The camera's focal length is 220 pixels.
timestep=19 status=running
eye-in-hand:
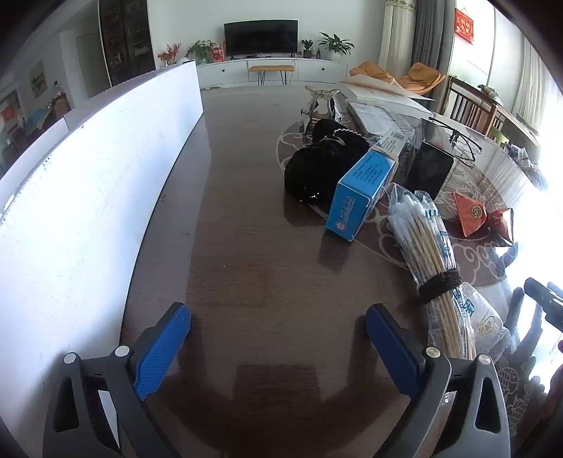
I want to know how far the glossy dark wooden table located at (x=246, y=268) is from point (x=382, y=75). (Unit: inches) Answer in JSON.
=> {"estimate_in": 81.2}
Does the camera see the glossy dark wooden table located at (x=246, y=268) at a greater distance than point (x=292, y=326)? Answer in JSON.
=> {"estimate": true}
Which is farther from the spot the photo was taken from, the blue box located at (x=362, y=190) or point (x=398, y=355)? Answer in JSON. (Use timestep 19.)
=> {"estimate": "blue box located at (x=362, y=190)"}
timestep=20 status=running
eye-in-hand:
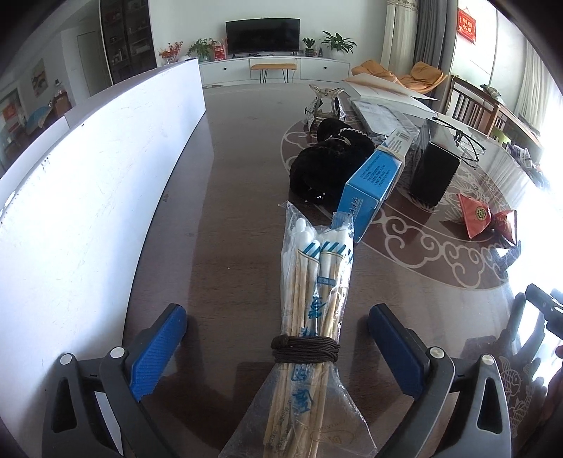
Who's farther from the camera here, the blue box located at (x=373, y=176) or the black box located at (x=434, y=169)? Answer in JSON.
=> {"estimate": "black box"}
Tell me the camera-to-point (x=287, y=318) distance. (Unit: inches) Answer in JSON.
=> {"estimate_in": 3.5}
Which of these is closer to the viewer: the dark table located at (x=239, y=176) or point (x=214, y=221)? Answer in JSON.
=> {"estimate": "point (x=214, y=221)"}
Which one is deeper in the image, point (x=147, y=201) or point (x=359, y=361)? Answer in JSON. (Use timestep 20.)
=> {"estimate": "point (x=147, y=201)"}
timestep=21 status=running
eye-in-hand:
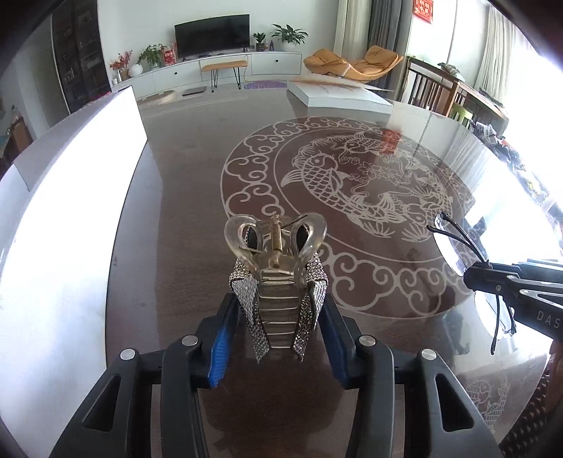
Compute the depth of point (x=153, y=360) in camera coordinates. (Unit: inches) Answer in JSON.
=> {"estimate_in": 2.7}
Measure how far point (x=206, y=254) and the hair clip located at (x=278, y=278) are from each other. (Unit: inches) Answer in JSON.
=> {"estimate_in": 3.6}
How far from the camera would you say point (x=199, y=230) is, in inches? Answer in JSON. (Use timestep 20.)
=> {"estimate_in": 5.9}
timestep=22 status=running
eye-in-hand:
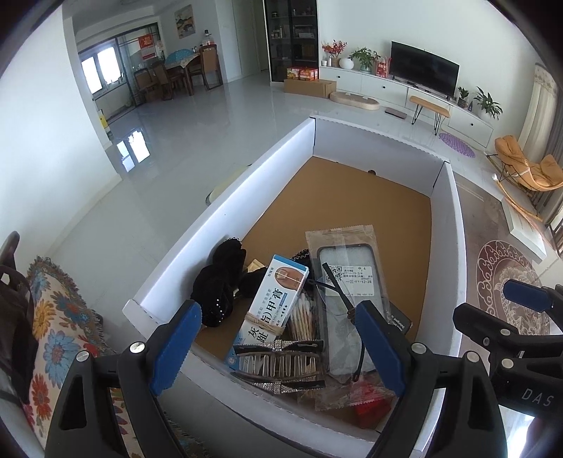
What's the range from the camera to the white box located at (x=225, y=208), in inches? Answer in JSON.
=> {"estimate_in": 11.1}
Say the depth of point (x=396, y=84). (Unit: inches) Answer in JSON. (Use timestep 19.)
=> {"estimate_in": 49.4}
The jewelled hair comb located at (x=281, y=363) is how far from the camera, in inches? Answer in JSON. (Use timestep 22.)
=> {"estimate_in": 7.8}
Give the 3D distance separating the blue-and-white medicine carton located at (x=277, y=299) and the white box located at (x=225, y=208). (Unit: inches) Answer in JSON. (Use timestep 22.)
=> {"estimate_in": 5.4}
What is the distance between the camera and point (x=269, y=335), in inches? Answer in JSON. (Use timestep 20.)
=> {"estimate_in": 4.3}
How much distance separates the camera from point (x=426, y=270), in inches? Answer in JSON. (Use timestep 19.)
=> {"estimate_in": 4.3}
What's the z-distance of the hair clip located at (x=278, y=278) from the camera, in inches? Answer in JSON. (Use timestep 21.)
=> {"estimate_in": 3.8}
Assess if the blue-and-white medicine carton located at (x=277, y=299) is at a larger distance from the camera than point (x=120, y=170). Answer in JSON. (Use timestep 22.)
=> {"estimate": false}
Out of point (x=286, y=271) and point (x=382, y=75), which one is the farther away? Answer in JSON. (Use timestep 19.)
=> {"estimate": "point (x=382, y=75)"}
